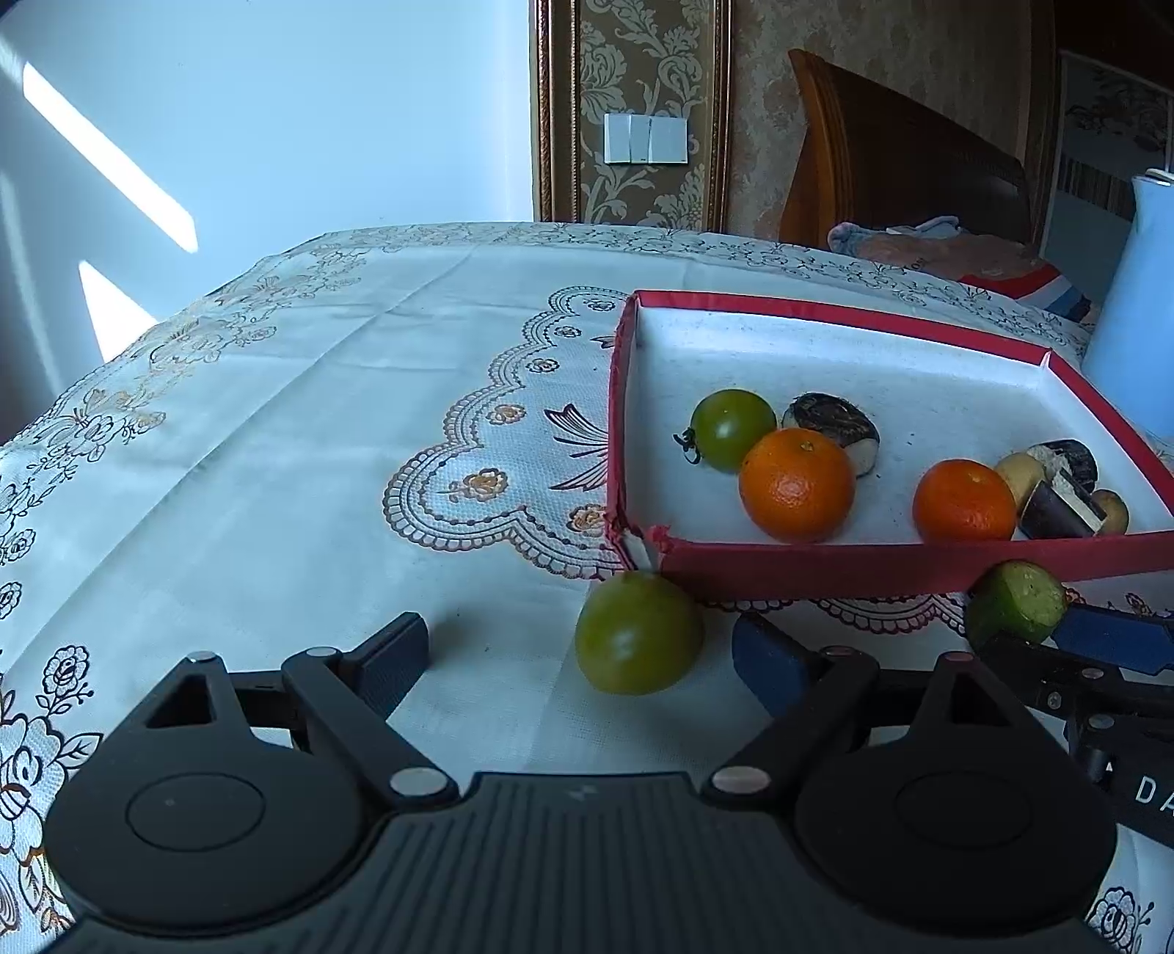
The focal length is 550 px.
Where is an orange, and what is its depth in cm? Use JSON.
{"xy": [797, 478], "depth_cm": 17.4}
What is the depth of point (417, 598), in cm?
17.1
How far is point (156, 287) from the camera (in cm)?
61.1
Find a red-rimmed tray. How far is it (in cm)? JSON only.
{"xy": [939, 389], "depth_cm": 28.4}
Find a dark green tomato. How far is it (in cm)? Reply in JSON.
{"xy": [637, 630], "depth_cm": 13.3}
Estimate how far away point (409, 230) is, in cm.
59.8
